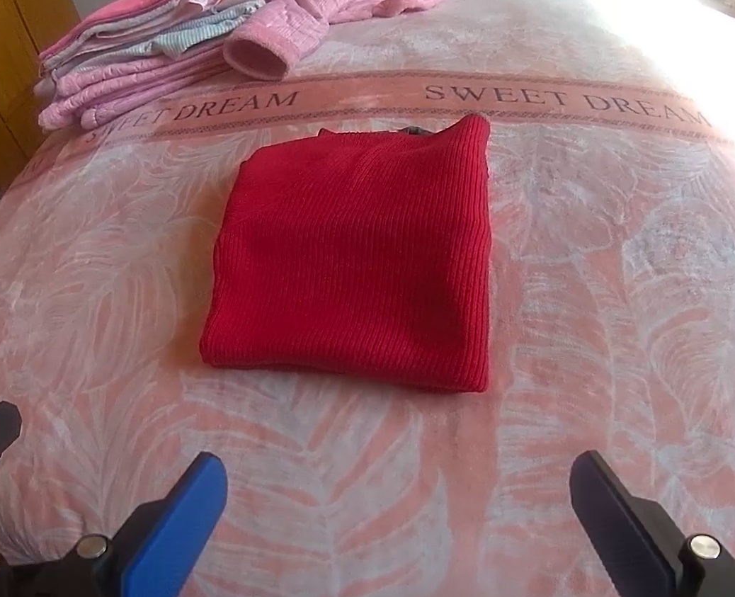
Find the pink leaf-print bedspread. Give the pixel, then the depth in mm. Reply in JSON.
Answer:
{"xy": [646, 336], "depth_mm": 285}

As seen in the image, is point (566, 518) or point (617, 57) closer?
point (566, 518)

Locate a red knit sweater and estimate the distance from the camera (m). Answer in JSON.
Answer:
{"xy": [359, 251], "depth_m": 0.323}

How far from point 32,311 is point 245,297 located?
1.015 feet

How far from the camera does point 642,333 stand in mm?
287

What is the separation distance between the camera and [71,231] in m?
0.472

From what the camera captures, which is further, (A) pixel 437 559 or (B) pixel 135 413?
(B) pixel 135 413

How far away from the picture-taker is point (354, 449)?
272 mm

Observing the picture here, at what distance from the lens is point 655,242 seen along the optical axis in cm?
33.5

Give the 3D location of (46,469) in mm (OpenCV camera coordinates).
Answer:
(-288, 140, 284)

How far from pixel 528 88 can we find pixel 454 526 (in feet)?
1.766

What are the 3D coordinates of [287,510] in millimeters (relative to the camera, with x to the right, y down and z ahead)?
(-53, 134, 251)

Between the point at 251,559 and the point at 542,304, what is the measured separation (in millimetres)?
276

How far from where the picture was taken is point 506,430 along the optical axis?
10.37 inches

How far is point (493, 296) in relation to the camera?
32.7 centimetres

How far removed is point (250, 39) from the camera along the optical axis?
547 mm

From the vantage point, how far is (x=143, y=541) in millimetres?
71

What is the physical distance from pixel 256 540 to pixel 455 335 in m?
0.186

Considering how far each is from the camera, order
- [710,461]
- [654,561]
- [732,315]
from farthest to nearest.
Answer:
[732,315] → [710,461] → [654,561]
